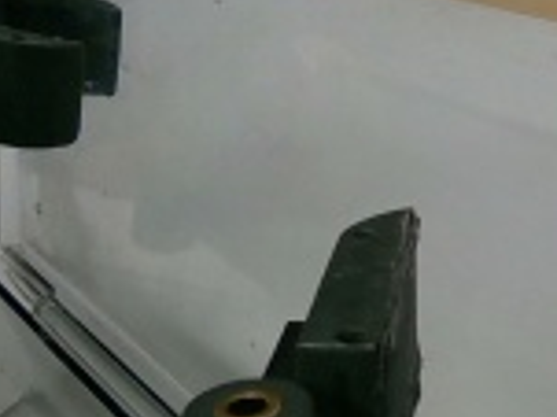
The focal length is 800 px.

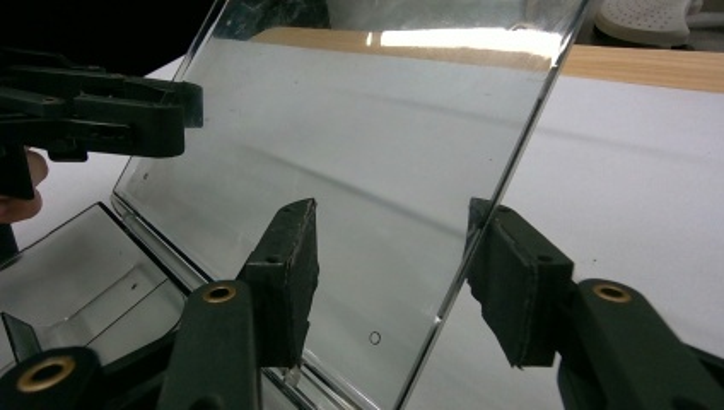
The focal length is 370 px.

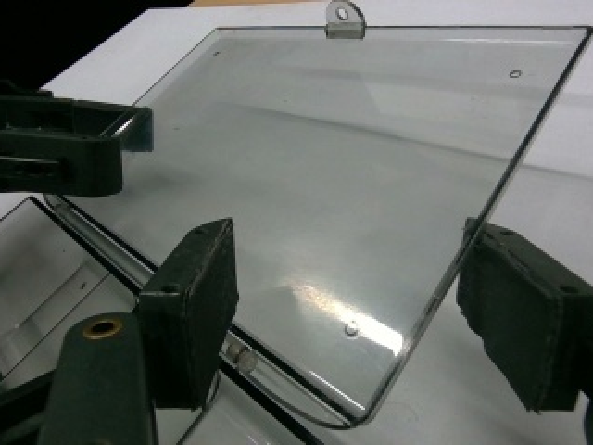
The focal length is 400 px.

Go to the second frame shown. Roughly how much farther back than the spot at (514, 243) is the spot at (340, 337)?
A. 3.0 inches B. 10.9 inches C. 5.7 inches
A.
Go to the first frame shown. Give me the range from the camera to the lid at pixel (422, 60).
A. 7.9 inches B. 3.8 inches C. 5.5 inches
B.
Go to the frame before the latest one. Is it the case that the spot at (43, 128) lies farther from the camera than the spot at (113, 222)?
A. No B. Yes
A.
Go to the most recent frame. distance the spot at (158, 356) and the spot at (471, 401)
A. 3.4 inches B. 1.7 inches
A.
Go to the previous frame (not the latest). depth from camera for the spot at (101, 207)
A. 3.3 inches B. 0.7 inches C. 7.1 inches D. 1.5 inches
C.
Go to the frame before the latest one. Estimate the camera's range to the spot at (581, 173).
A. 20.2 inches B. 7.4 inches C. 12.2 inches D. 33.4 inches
B.
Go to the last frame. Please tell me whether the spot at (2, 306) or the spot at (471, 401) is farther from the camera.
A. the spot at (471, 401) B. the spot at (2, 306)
B.
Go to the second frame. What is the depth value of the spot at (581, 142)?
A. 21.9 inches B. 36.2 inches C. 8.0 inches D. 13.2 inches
C.
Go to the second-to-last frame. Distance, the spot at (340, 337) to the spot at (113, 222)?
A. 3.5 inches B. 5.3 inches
B.
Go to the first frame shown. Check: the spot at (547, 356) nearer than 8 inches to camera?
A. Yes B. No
A.
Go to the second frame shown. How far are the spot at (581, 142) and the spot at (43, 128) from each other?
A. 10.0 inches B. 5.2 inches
A.
